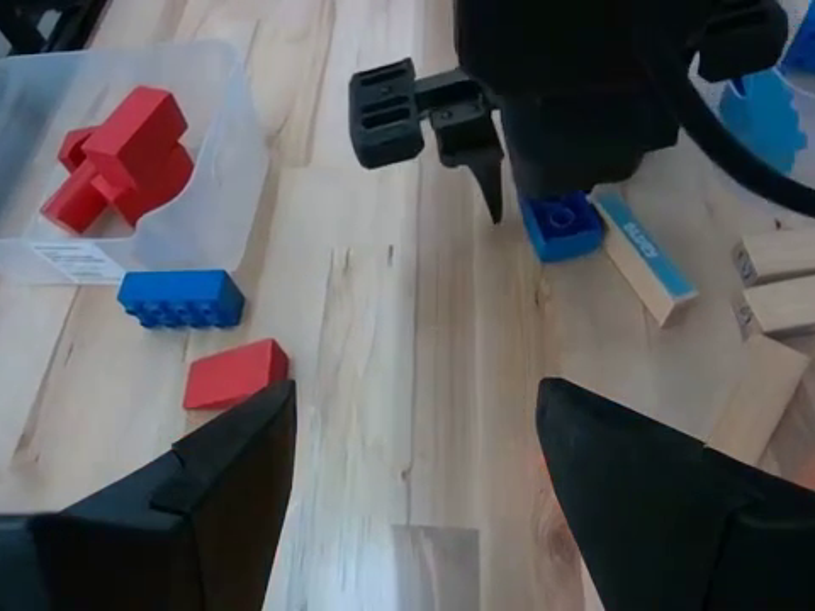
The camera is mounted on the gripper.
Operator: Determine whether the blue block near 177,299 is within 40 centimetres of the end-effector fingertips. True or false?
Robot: True.
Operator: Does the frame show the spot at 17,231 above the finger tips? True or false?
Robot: True.
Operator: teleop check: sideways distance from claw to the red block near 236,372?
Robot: Probably 8.0 centimetres to the left.
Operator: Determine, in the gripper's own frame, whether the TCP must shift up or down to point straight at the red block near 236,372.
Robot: In gripper coordinates, the vertical direction toward the red block near 236,372 is down.
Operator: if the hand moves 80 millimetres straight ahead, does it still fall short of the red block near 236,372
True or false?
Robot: True.
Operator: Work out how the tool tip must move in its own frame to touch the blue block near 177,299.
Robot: The gripper should go 11.7 centimetres to the left, 4.4 centimetres down and 19.6 centimetres forward.
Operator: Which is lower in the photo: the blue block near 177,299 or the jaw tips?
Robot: In the photo, the jaw tips appear lower than the blue block near 177,299.
